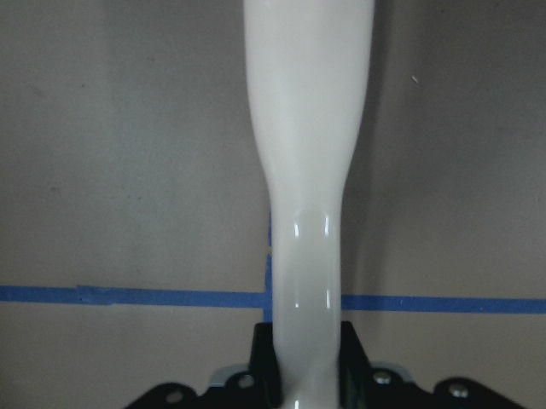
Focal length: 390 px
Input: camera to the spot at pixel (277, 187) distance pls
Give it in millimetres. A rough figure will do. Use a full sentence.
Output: The spot at pixel (277, 187) has a depth from the camera of 142 mm.
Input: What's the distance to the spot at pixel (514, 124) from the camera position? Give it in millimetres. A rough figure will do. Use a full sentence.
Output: The camera sees the spot at pixel (514, 124) at a depth of 184 mm.
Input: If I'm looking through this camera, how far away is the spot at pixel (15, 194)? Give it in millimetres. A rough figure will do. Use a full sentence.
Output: Along the camera's viewing axis, the spot at pixel (15, 194) is 182 mm out.
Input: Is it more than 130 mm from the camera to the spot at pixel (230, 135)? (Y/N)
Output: Y
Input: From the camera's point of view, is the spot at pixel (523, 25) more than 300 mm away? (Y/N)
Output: N
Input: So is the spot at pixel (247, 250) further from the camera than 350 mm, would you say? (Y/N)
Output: N
